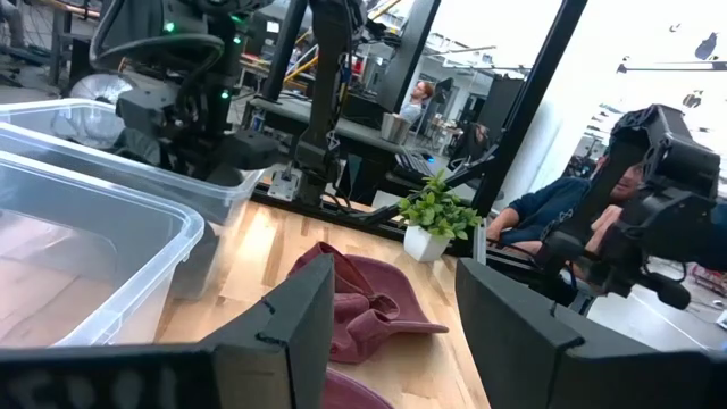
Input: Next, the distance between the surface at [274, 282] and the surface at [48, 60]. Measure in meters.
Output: 3.976 m
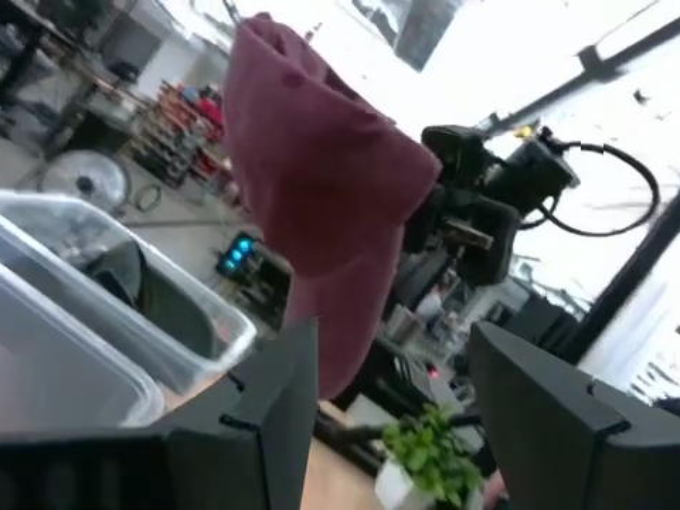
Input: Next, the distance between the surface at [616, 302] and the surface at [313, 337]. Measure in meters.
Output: 0.716 m
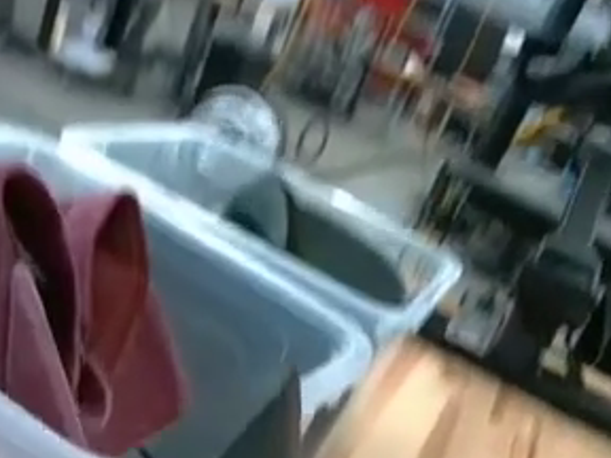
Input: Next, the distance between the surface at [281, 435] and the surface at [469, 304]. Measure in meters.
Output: 0.689 m
